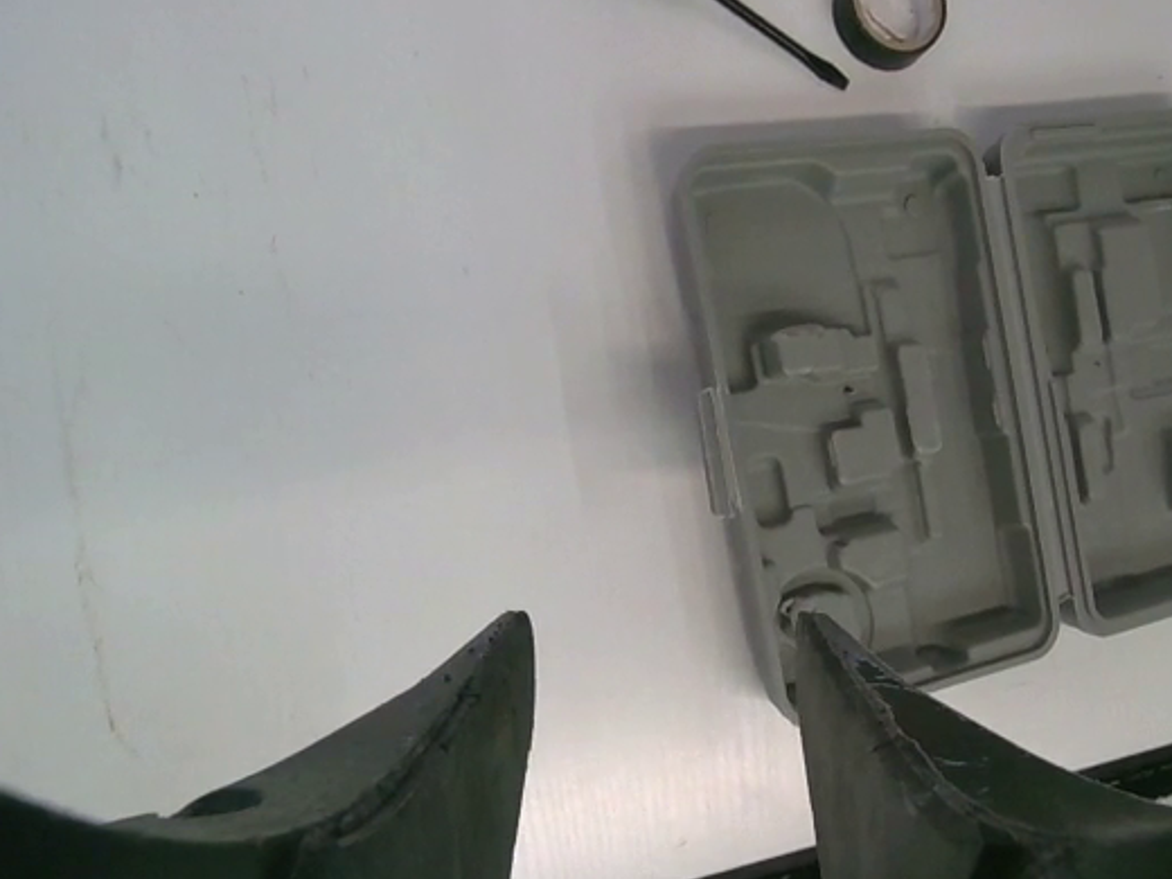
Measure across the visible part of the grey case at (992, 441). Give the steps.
Physical span ≈ 20.0 cm
Endpoints: (947, 131), (1025, 660)
Apparent span = √((1025 - 947)² + (660 - 131)²) = 535 px
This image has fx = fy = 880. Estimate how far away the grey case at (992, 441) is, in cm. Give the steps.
Distance = focal length × physical span / apparent span = 880 × 20.0 / 535 = 32.9 cm
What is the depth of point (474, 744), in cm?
10.4
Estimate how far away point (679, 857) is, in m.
0.32
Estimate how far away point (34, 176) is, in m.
0.25
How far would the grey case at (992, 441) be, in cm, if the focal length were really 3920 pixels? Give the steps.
Distance = focal length × physical span / apparent span = 3920 × 20.0 / 535 = 146.5 cm
